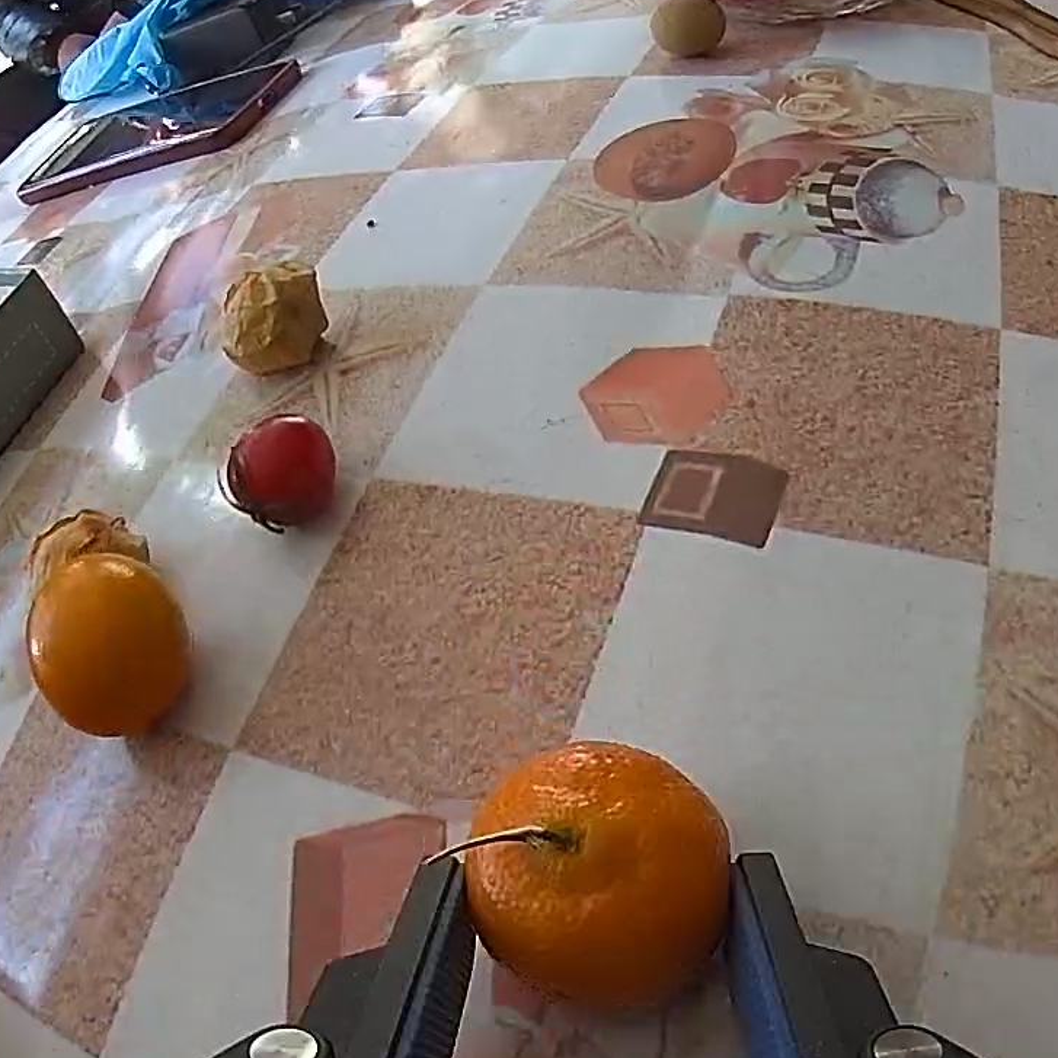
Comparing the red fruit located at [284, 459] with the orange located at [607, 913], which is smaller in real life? the red fruit
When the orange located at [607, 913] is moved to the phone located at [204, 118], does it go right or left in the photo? left
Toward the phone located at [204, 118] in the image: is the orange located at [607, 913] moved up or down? up
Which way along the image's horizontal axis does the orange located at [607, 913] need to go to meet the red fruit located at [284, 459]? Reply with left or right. left
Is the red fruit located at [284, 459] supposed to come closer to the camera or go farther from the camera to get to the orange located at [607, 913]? closer
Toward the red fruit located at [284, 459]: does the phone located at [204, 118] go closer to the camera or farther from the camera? closer
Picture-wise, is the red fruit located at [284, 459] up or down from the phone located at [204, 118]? down
